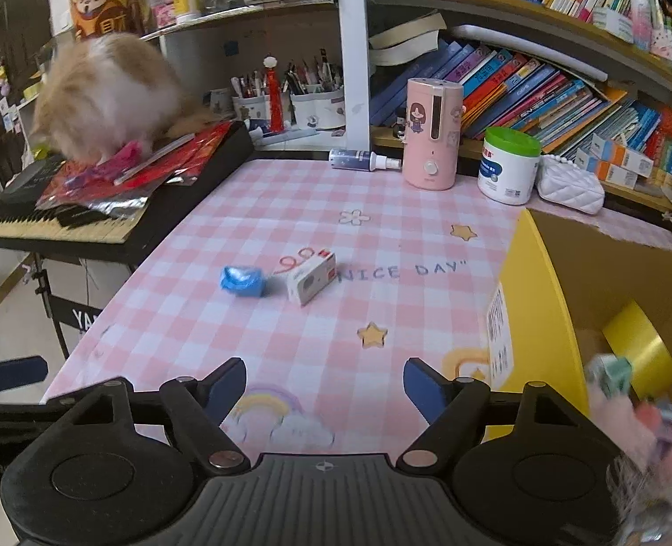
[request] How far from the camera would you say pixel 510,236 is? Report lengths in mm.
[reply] About 395mm from the camera.
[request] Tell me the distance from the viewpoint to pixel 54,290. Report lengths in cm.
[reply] Close to 91.3cm.
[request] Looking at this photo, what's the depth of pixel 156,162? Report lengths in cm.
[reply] I'd estimate 47.8cm.
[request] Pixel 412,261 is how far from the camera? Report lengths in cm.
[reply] The depth is 35.9cm.
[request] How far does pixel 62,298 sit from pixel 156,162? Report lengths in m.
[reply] Approximately 0.796m.
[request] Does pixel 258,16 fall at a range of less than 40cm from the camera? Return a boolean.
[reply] False
